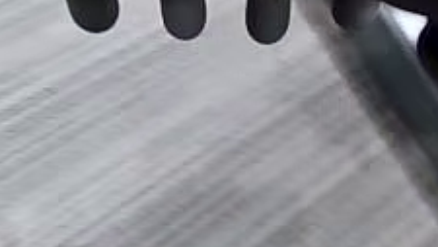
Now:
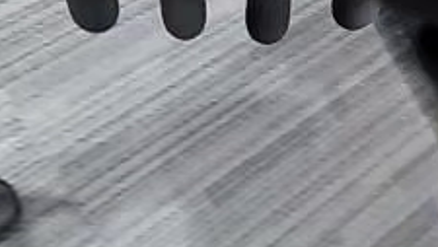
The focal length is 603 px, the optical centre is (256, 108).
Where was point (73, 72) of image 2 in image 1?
[43, 179]
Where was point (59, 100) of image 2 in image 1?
[28, 209]
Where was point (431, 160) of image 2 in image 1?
out of view
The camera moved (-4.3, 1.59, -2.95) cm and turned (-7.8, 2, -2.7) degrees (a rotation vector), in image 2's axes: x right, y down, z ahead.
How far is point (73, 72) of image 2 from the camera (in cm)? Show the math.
Match in image 1: (43, 179)
Lens distortion: small
Corrected for the turn = (43, 179) rotated by (7.8, -2, 2.7) degrees = (19, 86)
Parallax in x = 19 - 73 = -54 px
Pixels from centre = 19 - 256 = -237 px
Depth = (focal length × move right - pixels from centre × move ahead) / parallax = (603 × (-4.3) - (-237) × (-2.95)) / (-54) = (-2592.9 - 699.15) / (-54) = -3292.05 / (-54) = 61.0 cm
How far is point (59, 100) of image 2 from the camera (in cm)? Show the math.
Match in image 1: (28, 209)
Lens distortion: small
Corrected for the turn = (28, 209) rotated by (7.8, -2, 2.7) degrees = (4, 116)
Parallax in x = 4 - 59 = -55 px
Pixels from centre = 4 - 256 = -252 px
Depth = (focal length × move right - pixels from centre × move ahead) / parallax = (603 × (-4.3) - (-252) × (-2.95)) / (-55) = (-2592.9 - 743.4) / (-55) = -3336.3 / (-55) = 60.7 cm
